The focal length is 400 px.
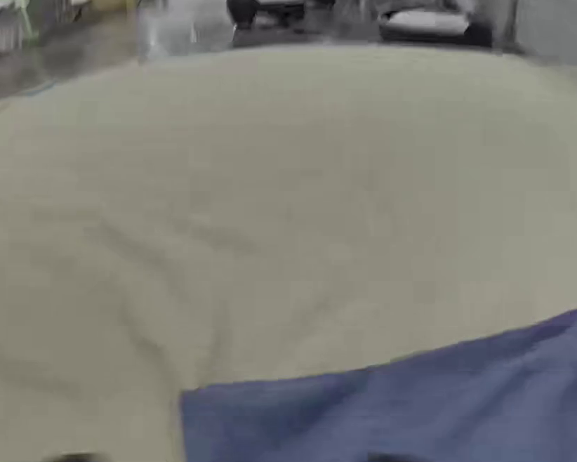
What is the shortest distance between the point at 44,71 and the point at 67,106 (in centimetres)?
372.7

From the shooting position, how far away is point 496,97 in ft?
1.96

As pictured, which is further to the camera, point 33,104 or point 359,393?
point 33,104

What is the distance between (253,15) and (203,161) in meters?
3.37

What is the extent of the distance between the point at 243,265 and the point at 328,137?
0.743 ft

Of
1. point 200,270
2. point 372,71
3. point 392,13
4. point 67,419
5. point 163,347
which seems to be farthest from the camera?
point 392,13

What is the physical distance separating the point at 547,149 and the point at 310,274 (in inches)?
15.42

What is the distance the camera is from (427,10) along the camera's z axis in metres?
2.20

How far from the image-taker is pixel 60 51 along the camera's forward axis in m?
4.14

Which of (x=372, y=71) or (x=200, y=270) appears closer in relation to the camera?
(x=200, y=270)

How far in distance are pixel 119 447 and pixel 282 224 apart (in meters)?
0.20

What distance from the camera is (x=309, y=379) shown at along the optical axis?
204mm

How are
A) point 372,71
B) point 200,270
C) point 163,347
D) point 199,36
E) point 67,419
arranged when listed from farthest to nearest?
point 199,36 > point 372,71 > point 200,270 > point 163,347 > point 67,419

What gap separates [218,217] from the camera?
33.0cm

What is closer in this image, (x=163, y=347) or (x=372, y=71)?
(x=163, y=347)

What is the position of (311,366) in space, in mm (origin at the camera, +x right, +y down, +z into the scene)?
(14, 75, 213)

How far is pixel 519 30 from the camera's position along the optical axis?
2759 millimetres

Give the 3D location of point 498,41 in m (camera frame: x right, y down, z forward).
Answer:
(1.884, -1.707, 3.032)

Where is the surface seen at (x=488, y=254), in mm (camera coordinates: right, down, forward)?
(156, 14, 287)

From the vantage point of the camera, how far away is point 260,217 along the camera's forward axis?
1.075 feet

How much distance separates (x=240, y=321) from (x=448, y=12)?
2.65m

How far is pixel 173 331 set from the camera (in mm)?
234

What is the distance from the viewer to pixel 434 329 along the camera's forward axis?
9.14 inches
